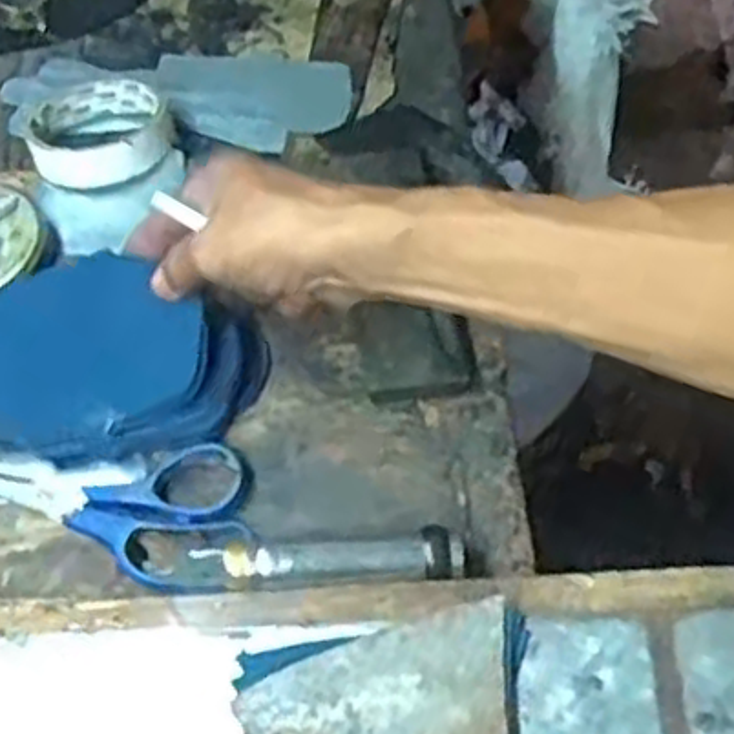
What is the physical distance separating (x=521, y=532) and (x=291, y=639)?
0.408 feet

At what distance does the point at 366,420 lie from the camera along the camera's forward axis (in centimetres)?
56.2

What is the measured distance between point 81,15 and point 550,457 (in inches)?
36.93

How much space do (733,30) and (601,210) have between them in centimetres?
151.8

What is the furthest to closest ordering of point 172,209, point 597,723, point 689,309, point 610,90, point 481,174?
point 610,90 → point 481,174 → point 172,209 → point 597,723 → point 689,309

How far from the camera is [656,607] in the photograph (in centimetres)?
47.9

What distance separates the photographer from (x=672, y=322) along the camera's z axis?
1.343 feet

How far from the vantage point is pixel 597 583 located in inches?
19.03

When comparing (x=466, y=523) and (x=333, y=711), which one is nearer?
(x=333, y=711)

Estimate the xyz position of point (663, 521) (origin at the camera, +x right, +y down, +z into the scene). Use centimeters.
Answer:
(38.9, 20.1, 148.0)

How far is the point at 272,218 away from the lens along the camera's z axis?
18.25 inches

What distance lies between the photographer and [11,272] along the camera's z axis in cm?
58.8

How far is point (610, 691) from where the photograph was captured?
460 millimetres

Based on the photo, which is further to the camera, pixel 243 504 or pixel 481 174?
pixel 481 174

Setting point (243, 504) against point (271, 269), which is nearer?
point (271, 269)

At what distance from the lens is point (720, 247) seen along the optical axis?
1.292ft

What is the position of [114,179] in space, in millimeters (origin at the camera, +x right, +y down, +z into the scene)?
(-145, -108, 630)

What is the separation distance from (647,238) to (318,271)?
0.139 meters

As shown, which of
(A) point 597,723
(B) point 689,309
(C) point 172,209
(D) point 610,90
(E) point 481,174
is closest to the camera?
(B) point 689,309

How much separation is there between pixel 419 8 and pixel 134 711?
0.472 metres

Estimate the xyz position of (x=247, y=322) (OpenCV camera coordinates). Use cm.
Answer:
(-6.3, -2.4, 58.0)

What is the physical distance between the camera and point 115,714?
47.7 cm

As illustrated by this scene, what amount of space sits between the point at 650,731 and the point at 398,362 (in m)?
0.208
